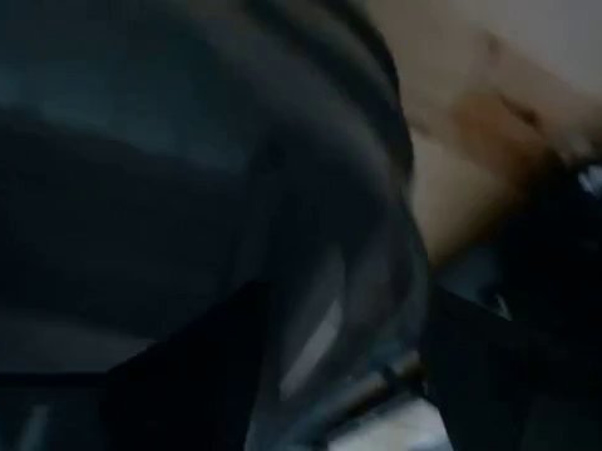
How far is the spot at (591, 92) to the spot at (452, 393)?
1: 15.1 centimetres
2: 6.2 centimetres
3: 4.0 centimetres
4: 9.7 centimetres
1: 15.1 centimetres
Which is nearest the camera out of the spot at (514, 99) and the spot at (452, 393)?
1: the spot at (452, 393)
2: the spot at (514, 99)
1: the spot at (452, 393)
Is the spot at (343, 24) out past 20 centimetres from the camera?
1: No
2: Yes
1: No
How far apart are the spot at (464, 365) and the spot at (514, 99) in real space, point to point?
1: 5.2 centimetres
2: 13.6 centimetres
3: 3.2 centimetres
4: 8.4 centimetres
2: 13.6 centimetres
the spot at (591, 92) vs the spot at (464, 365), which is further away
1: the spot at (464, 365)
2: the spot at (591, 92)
2: the spot at (591, 92)
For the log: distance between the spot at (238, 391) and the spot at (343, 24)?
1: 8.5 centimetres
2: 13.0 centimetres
2: 13.0 centimetres
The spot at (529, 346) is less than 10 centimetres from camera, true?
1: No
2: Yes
2: Yes
